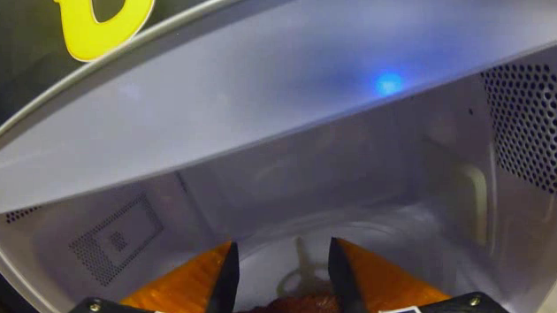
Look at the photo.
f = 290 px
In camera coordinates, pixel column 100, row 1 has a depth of 443 mm.
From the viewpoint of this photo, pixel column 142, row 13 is 440 mm away.
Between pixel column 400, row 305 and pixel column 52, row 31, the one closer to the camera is pixel column 400, row 305.
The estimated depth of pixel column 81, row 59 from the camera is 474 mm.
